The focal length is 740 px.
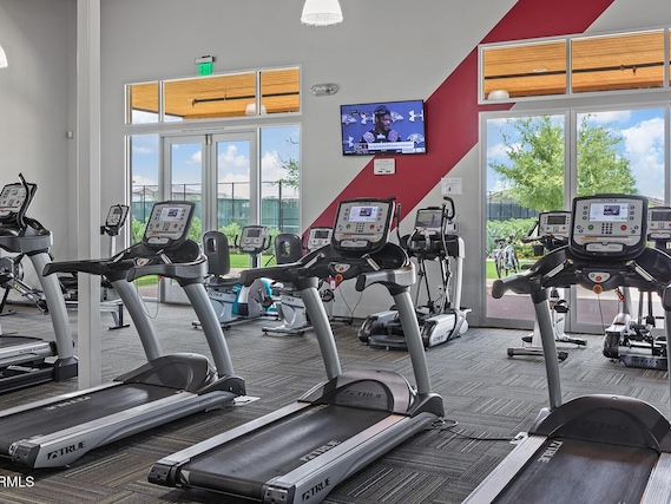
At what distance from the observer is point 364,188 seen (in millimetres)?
8746

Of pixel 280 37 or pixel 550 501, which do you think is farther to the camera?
pixel 280 37

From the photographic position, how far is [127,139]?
33.9 feet

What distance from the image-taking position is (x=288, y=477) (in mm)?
3123

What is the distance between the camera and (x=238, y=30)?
369 inches

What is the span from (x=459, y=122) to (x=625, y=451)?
5.32 meters

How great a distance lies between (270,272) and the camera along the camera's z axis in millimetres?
4270

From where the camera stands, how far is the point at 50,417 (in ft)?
13.3

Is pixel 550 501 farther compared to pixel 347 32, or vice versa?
pixel 347 32

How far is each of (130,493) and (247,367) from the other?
108 inches

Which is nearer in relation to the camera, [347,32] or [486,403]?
[486,403]

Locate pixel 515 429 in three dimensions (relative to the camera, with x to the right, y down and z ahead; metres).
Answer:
(1.06, 1.04, 4.38)

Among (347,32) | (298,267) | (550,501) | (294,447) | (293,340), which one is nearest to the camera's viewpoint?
(550,501)

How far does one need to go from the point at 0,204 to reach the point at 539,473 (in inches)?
180

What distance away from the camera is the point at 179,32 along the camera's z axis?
9792mm

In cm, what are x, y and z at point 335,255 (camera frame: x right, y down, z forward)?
(0, 2, 454)

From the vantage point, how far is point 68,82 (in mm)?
10781

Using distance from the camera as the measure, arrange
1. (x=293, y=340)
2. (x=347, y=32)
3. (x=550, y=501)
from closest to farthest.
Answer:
(x=550, y=501), (x=293, y=340), (x=347, y=32)

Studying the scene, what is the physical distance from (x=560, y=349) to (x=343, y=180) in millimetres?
3362

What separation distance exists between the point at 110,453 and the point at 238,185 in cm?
615

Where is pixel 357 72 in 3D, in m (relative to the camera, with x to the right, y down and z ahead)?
(0.26, -2.10, 8.71)

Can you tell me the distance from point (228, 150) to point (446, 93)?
3.05 metres

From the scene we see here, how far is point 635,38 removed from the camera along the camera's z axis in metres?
7.52
